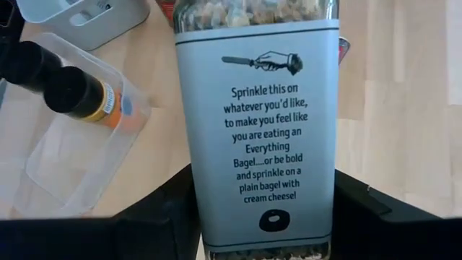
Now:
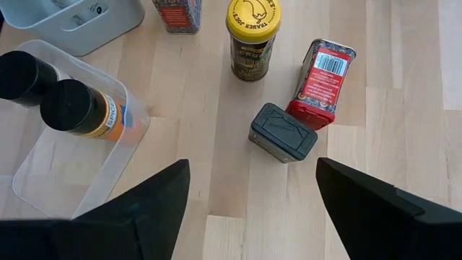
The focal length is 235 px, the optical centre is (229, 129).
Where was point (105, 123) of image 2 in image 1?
[102, 109]
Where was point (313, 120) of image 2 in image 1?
hidden
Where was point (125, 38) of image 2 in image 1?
[131, 34]
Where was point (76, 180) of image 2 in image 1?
[81, 165]
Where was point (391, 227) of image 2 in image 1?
on the gripper
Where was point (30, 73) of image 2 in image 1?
[36, 60]
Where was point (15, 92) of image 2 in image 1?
[23, 77]
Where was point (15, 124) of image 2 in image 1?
[31, 113]
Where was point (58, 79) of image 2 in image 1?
[62, 66]
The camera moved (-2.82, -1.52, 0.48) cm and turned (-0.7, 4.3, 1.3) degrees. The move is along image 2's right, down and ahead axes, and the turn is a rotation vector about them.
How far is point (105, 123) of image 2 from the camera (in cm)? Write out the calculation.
Match in image 1: (102, 109)
Lens distortion: small
Corrected for the turn = (102, 109) rotated by (0.7, -4.3, -1.3) degrees = (78, 108)
Parallax in x = 78 - 105 = -27 px
Pixels from centre = 78 - 229 = -151 px
Depth = (focal length · move right - pixels from centre · move ahead) / parallax = (235 · (-2.82) - (-151) · 0.48) / (-27) = (-662.7 - (-72.48)) / (-27) = -590.22 / (-27) = 21.9 cm
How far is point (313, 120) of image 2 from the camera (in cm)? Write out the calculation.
Match in image 1: hidden, so can't triangulate
Depth ≈ 24.8 cm
